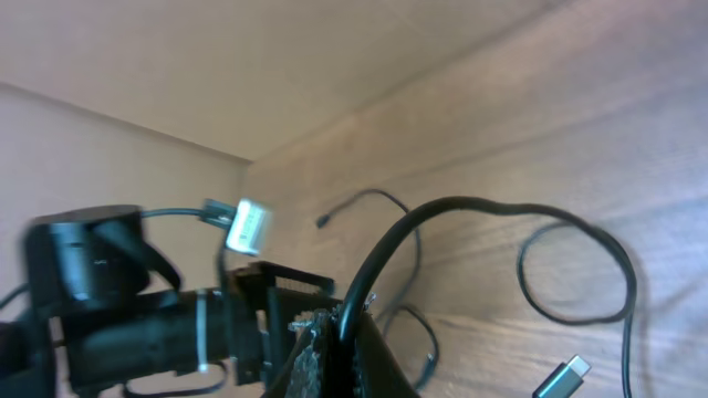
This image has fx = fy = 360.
### Find the difference in distance from the camera, the surface at (290,94) versus the surface at (135,31). In centimeters, please. Return JSON.
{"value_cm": 14.0}

### Find the difference in distance from the camera, the surface at (108,41) versus the surface at (552,137). In centimeters, please. Return JSON.
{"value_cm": 15.8}

### Find the difference in distance from the camera, the surface at (189,71) versus the surface at (309,29). In centimeters, please. Return JSON.
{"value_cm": 12.1}

### From the camera, how far is the surface at (407,123)? In centimeters, please. Return JSON.
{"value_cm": 59.4}

### Give me the direct distance from the surface at (189,71) to the surface at (309,29). In centimeters, please. Return JSON.
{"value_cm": 25.7}

